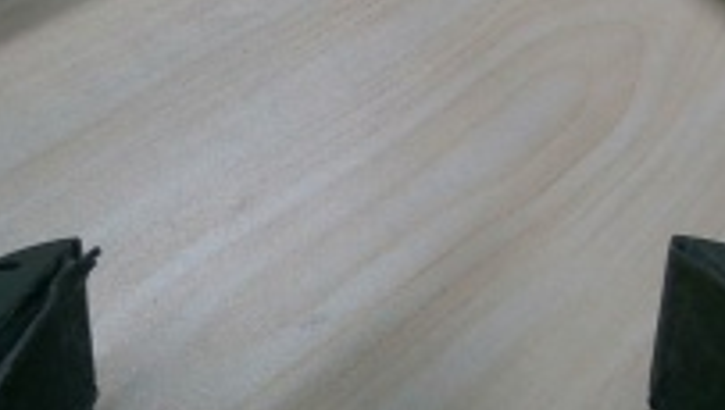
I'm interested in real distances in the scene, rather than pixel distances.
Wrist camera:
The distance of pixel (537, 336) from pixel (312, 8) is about seventy-eight millimetres.
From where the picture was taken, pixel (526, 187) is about one hundred fifty-two millimetres away.
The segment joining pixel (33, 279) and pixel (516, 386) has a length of eighty-two millimetres.
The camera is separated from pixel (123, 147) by one hundred thirty millimetres.
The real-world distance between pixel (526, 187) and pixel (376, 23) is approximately forty-six millimetres.
